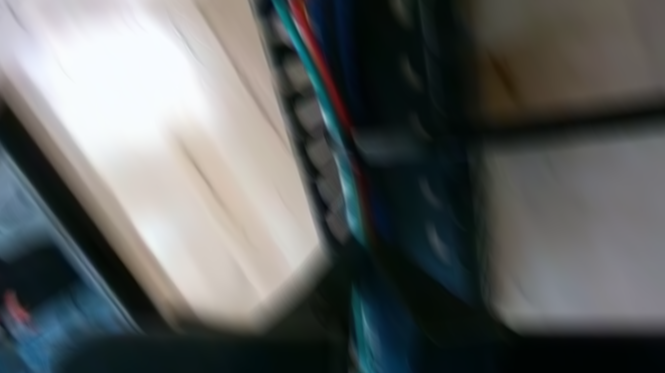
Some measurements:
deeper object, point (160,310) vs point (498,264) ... point (160,310)
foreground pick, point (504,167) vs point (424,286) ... point (424,286)
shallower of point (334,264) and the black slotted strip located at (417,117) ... point (334,264)
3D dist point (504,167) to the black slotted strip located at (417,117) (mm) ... 43
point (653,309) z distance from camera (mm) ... 130
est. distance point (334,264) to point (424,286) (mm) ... 21
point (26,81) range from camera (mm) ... 260
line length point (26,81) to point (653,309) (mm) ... 382
